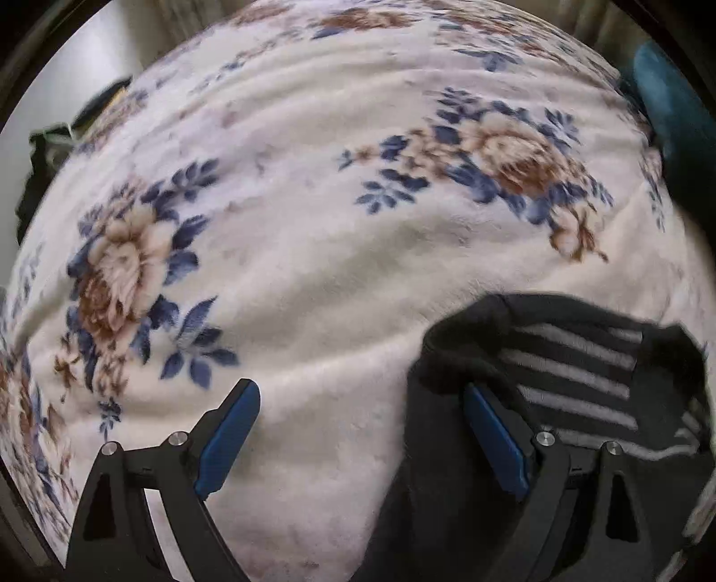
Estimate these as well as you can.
what depth is the spot at x=254, y=321 at
A rough figure will do. Use a full sentence.
Measured from the camera, the spot at x=254, y=321 is 5 in away.

I'd like to know the distance between the floral blanket seen at x=313, y=251 and the spot at x=277, y=383. A rough figure will do. Use a full sentence.
The actual distance between the floral blanket seen at x=313, y=251 and the spot at x=277, y=383 is close to 3 in.

How far off is the floral blanket seen at x=313, y=251 from whoever took this picture? A rough figure will do. Use a full sentence.
From the viewpoint of this photo, the floral blanket seen at x=313, y=251 is 6 in away.

How far is the spot at x=480, y=459 located from the spot at x=372, y=139? A rough figure will do. Use a full sentence.
The distance separating the spot at x=480, y=459 and the spot at x=372, y=139 is roughly 8 in.

Which is closest to the camera between the spot at x=431, y=461 and the spot at x=372, y=139? Use a full sentence.
Of the spot at x=372, y=139 and the spot at x=431, y=461, the one nearer the lens is the spot at x=431, y=461.

From the viewpoint of this shot, is the spot at x=487, y=87 under 4 in away? Return a boolean.
False

